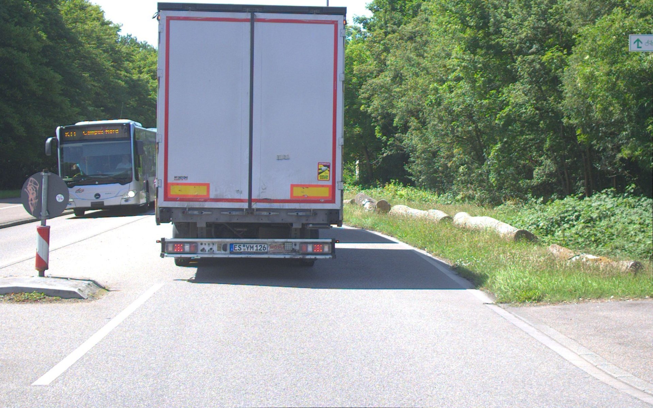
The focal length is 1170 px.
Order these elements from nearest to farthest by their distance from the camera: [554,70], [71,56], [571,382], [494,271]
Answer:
[571,382] < [494,271] < [554,70] < [71,56]

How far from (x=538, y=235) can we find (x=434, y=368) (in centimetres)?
1396

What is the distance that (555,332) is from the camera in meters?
11.5

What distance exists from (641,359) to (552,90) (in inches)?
1178

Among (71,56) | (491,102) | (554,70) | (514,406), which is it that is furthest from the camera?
(71,56)

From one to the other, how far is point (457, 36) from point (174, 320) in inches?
1438

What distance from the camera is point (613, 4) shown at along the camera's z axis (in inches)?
1086

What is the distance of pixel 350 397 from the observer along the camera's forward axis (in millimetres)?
8043

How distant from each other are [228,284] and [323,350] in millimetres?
5597

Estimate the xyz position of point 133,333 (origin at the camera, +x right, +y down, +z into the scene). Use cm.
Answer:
(-180, 125, 1094)

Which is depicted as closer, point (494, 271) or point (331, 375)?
point (331, 375)

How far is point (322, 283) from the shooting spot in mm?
16036

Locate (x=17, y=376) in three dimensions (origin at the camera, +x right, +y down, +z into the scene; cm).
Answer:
(-230, 131, 873)

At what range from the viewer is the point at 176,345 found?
10.2 m

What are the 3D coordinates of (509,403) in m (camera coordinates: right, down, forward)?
(1.26, 1.38, 7.94)

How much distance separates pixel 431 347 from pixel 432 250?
12295 mm

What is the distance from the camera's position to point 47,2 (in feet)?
222

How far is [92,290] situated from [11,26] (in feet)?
149

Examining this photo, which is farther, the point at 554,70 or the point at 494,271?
the point at 554,70

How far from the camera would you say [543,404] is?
26.1 feet

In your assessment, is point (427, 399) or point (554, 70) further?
point (554, 70)

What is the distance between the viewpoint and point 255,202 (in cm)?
1536

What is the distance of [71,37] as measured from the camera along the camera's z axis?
73252mm
